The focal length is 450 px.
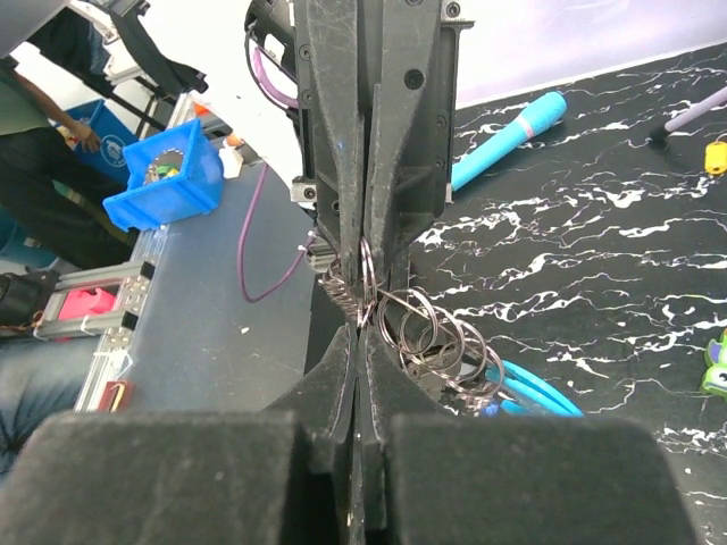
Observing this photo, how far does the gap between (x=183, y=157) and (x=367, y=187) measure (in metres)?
0.863

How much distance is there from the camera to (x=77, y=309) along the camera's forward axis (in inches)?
35.54

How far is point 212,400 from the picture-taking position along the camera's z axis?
26.78 inches

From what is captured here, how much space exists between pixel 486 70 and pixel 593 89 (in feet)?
0.569

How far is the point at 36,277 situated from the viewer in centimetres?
95.6

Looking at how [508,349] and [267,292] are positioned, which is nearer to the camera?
[508,349]

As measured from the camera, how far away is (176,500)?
0.029 metres

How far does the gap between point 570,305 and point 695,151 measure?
262 millimetres

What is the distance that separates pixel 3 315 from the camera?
89.3cm

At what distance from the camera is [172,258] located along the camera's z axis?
2.906 ft

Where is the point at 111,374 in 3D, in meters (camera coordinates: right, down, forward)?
(-0.455, 0.175, 0.797)

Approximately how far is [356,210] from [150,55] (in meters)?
0.382

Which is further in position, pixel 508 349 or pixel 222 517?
pixel 508 349

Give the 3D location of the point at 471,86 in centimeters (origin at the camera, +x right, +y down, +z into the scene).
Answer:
(18.6, -32.8, 76.3)

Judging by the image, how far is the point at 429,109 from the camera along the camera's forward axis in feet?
0.641

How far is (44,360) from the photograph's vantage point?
2.923 ft

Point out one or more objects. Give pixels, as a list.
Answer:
- keyring (437, 329)

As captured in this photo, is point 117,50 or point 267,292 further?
point 117,50
